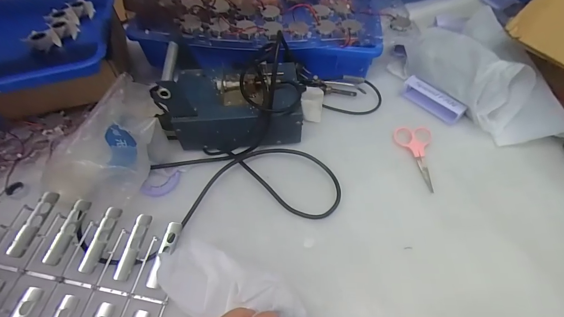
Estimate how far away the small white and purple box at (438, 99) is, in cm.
49.0
